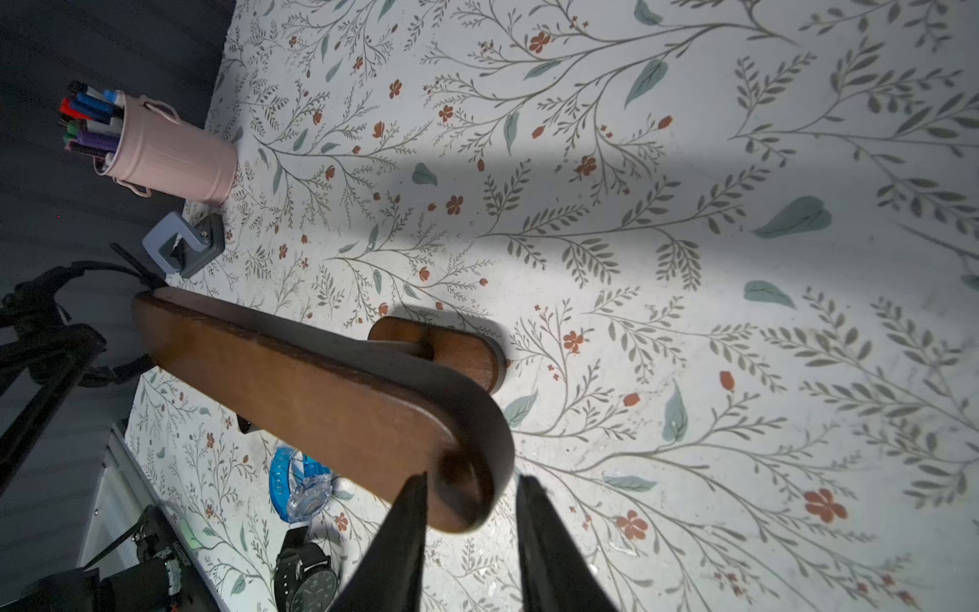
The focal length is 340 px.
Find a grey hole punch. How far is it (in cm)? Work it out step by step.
Position in the image: (199, 247)
Edges: (157, 263), (217, 214)
Size in the image = √((217 − 157)² + (263 − 214)²) = 77 px
Actual size ≈ 10.8 cm
Depth = focal length × actual size / size in the image = 340 × 10.8 / 77 = 47.7 cm
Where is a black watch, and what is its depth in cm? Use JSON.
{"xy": [307, 583], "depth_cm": 28.8}
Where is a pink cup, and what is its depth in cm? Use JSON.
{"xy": [171, 158], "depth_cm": 40.9}
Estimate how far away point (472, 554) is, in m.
0.251
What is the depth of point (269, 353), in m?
0.129
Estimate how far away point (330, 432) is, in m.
0.121
